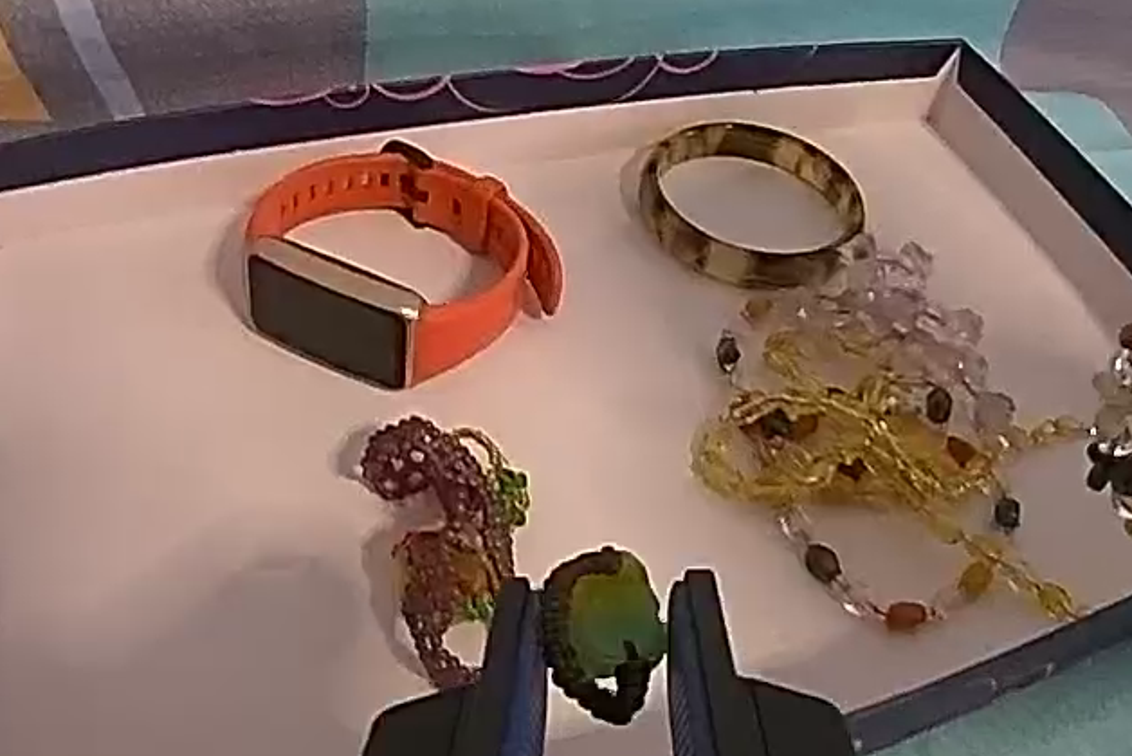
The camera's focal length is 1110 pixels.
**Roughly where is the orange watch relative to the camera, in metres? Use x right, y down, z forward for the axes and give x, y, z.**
-0.060, -0.005, 0.229

